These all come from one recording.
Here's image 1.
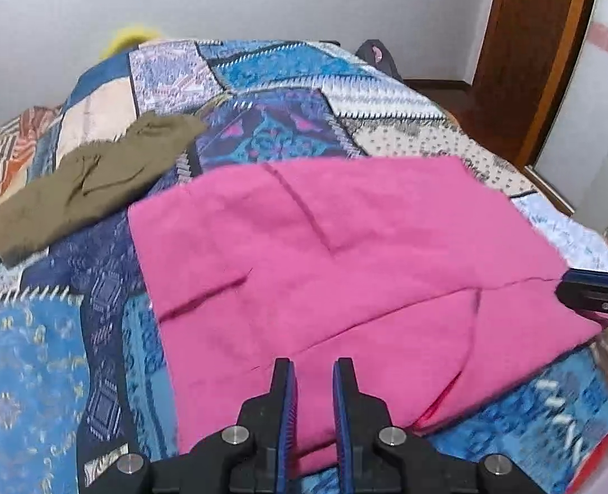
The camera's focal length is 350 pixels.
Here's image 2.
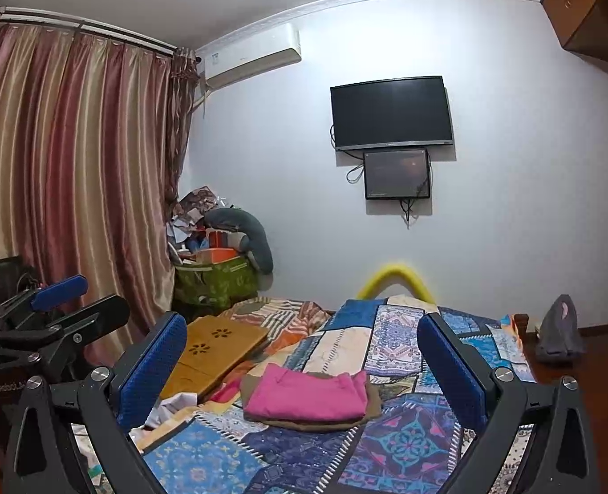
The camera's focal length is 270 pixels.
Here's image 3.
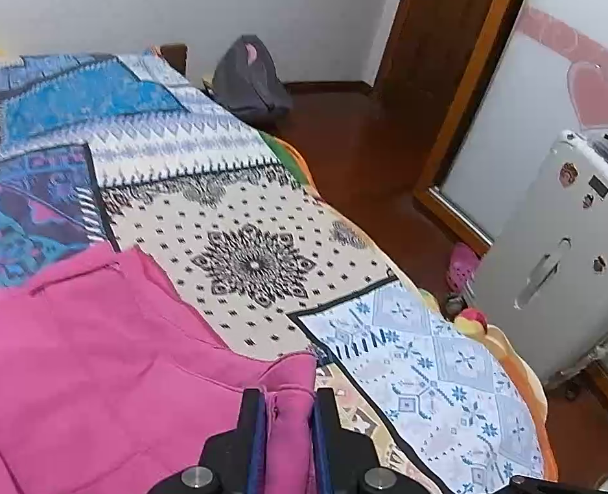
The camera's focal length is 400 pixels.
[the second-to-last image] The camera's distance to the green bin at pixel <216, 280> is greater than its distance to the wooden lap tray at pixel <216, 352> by 82.1 centimetres.
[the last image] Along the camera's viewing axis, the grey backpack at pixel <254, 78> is 154.2 centimetres out.
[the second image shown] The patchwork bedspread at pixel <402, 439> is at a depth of 39.7 centimetres.
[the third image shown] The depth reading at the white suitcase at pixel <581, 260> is 68.8 centimetres.
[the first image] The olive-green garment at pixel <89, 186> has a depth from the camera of 37.2 centimetres.
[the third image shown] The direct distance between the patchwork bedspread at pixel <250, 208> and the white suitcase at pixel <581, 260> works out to 69.2 centimetres.
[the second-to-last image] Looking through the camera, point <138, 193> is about 166.0 centimetres away.
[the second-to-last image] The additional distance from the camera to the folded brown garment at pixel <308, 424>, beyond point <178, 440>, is 9.9 centimetres.
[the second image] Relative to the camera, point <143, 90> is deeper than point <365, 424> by 119.6 centimetres.
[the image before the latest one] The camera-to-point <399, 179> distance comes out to 150.7 centimetres.
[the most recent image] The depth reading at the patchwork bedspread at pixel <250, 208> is 41.5 centimetres.
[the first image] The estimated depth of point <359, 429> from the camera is 7.9 centimetres.
